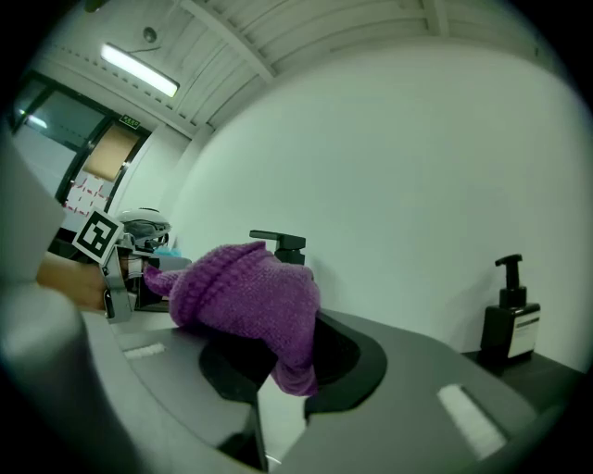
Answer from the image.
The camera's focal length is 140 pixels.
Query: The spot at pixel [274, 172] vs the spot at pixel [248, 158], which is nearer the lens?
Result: The spot at pixel [274, 172]
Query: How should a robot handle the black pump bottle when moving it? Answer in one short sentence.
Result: Grip it around the body and avoid pressing down on the pump.
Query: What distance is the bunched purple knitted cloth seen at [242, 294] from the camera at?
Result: 7 centimetres
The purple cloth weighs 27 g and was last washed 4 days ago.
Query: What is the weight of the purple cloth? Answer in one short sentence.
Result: The purple cloth weighs 27 g.
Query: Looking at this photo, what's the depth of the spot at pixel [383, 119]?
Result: 26 centimetres
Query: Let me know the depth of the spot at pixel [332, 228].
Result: 27 centimetres
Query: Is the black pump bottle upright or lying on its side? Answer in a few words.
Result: It is upright.
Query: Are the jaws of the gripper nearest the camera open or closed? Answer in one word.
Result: Open
